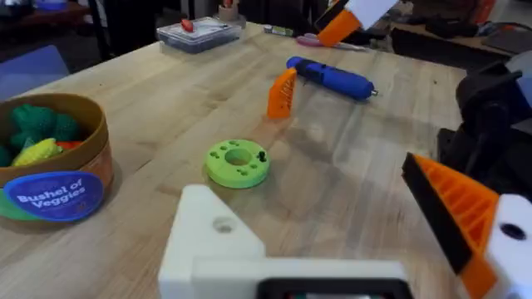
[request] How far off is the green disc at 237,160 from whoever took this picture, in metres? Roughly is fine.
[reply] 0.44 m
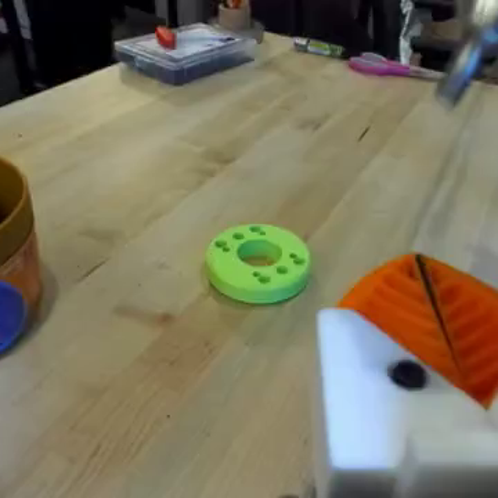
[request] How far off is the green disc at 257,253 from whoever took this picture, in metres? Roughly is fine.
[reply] 0.44 m
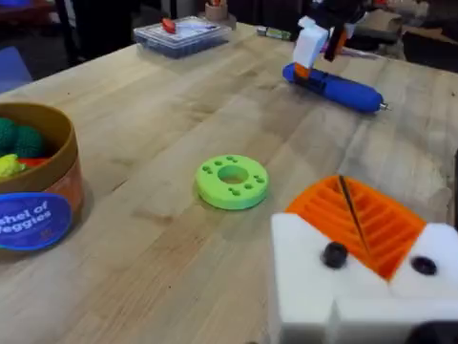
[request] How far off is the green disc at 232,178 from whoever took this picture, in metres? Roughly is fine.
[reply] 0.44 m
